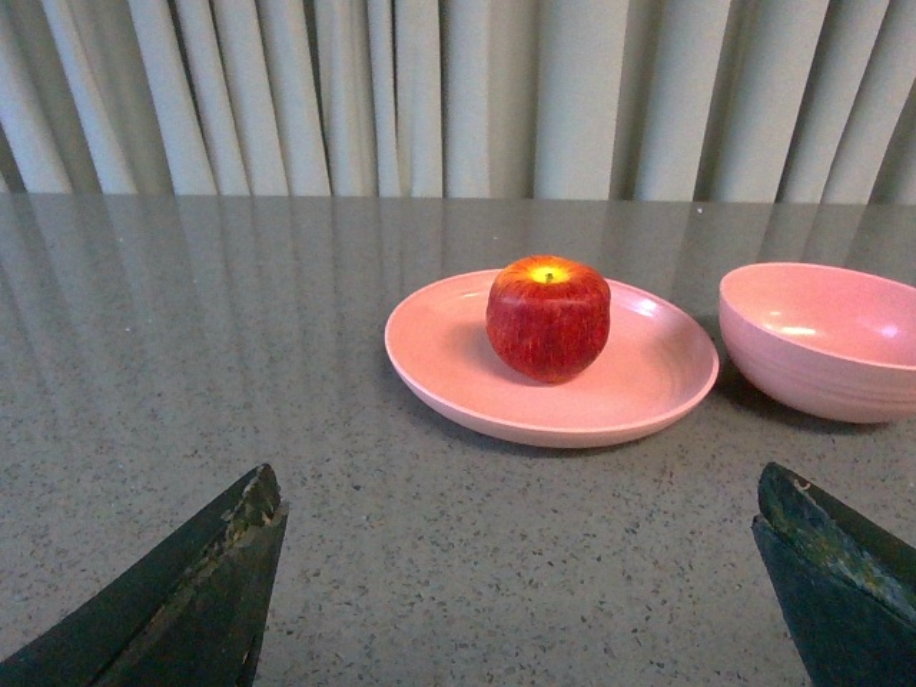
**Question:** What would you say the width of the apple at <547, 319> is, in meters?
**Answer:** That'd be about 0.07 m.

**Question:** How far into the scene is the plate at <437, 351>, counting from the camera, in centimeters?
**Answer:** About 36 cm from the camera.

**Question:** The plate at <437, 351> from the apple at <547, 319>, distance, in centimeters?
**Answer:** Looks like 9 cm.

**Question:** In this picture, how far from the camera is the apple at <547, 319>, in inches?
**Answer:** 12 in or so.

